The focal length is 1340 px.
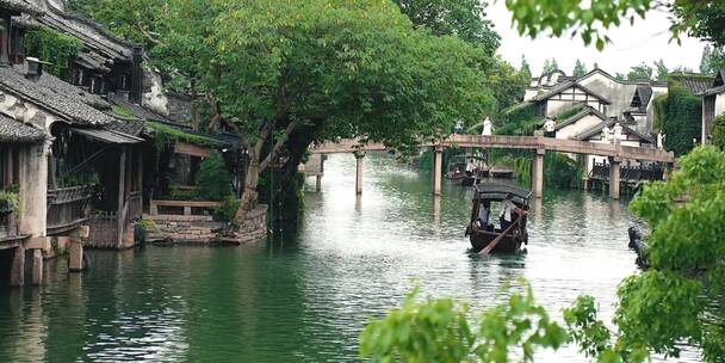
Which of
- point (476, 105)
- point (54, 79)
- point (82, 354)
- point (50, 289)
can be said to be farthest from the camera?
point (476, 105)

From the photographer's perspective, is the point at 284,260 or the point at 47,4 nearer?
the point at 284,260

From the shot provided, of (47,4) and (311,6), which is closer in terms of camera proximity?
(311,6)

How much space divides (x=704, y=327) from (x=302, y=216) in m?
46.7

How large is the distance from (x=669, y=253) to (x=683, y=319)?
0.69 metres

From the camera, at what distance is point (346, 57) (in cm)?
4281

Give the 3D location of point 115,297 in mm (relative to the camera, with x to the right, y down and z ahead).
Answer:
(-6006, 2822, 32531)

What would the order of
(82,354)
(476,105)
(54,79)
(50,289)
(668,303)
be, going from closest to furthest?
(668,303) → (82,354) → (50,289) → (54,79) → (476,105)

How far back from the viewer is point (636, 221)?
2277 inches

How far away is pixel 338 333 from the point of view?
28.8 metres

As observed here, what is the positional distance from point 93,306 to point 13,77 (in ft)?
24.5

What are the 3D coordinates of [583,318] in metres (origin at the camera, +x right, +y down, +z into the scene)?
(2.50, 1.54, 15.14)

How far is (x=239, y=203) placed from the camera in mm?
46625

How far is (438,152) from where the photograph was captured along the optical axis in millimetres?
79250

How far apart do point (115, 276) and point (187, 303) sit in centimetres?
444

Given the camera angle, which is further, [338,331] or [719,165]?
[338,331]

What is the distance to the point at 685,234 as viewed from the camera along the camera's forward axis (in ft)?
45.2

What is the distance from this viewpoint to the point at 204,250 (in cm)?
4347

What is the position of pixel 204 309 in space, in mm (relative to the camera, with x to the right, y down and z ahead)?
(-3717, 3016, 31531)

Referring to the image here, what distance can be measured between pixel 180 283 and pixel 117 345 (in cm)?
911

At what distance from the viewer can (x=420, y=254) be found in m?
44.9

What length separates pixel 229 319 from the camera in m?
30.4

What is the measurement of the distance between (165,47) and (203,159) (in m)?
4.67
